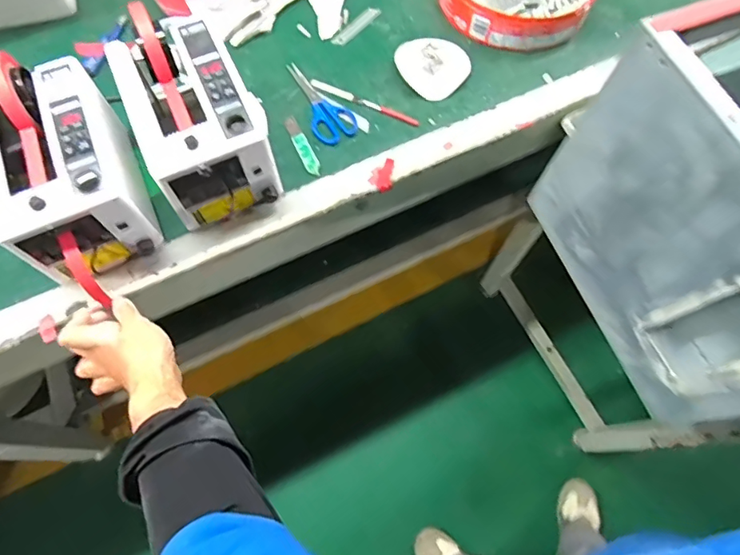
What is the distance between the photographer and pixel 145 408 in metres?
0.429

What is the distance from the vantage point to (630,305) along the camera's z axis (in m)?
0.542

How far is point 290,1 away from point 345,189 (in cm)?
34.8

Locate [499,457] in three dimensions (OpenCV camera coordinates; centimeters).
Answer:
(32.6, 45.2, 134.8)

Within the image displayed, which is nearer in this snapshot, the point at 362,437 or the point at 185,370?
the point at 185,370

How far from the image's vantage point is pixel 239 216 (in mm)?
650

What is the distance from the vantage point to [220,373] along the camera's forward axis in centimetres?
121.7

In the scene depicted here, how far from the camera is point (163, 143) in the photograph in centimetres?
53.6

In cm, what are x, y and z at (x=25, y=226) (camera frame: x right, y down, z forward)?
(-35.4, -5.3, 50.2)

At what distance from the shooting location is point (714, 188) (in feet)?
1.240

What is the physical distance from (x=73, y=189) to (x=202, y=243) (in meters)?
0.166

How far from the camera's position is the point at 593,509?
47.07 inches

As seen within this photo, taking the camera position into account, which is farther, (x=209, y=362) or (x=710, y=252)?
(x=209, y=362)

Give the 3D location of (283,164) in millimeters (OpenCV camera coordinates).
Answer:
(-121, -158, 679)

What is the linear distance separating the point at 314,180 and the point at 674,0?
0.619 metres

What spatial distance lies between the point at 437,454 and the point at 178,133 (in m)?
1.098

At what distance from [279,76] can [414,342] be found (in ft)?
2.725

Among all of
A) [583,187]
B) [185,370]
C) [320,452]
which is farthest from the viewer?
[320,452]

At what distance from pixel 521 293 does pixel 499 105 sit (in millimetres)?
616

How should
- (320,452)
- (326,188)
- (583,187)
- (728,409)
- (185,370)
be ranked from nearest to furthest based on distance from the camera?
(728,409) < (583,187) < (326,188) < (185,370) < (320,452)

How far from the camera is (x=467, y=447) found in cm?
136.0

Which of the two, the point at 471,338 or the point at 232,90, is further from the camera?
the point at 471,338

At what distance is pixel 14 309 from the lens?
61.2cm
